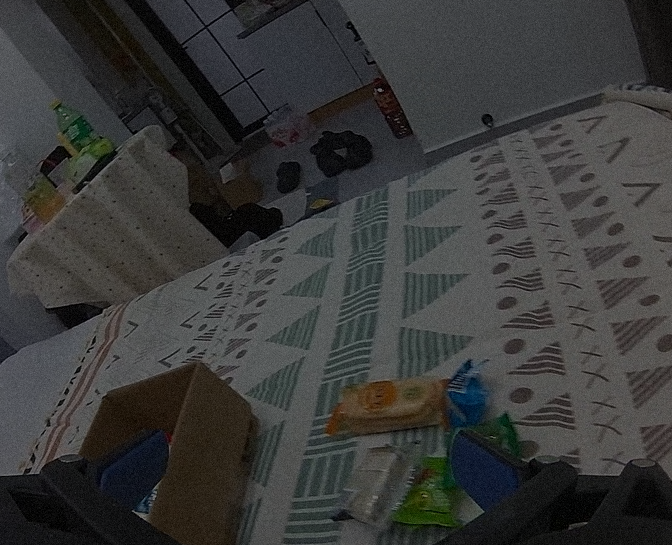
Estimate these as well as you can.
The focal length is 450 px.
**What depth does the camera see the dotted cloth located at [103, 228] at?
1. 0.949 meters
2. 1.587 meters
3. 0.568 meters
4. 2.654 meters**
1.

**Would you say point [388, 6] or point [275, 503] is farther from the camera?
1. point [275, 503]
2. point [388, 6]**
2.

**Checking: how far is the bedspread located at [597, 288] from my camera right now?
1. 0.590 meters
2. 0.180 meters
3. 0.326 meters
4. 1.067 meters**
3.

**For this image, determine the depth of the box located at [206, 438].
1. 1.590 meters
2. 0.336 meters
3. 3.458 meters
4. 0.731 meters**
2.

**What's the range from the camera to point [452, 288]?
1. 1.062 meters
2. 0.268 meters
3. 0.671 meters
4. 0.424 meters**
4.

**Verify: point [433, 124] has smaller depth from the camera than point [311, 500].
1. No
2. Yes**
1.

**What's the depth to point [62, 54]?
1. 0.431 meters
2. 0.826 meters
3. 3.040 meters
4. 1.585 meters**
4.

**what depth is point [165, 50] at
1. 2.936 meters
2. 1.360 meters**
1.

